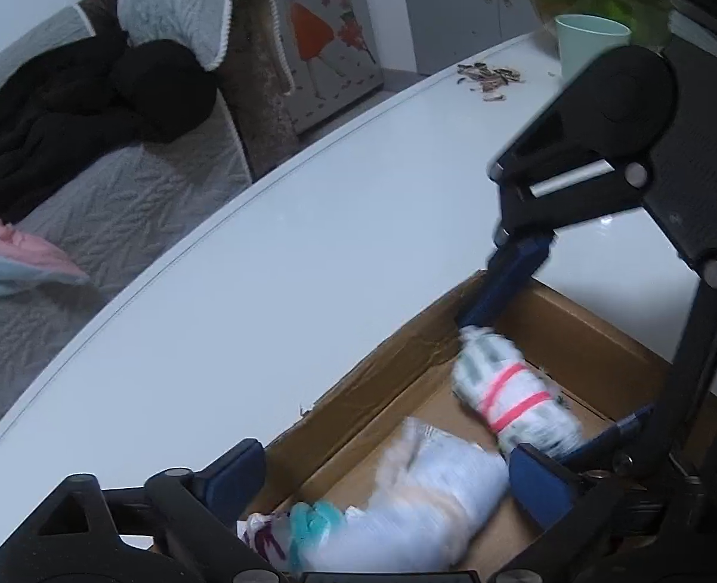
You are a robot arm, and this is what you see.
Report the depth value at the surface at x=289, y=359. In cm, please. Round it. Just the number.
22

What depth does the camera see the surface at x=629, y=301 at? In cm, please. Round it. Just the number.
20

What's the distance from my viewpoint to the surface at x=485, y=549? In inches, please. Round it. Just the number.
5

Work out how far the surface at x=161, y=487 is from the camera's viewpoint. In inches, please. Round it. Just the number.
4

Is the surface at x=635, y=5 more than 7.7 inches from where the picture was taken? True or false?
true

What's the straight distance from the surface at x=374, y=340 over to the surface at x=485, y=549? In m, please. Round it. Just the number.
0.11

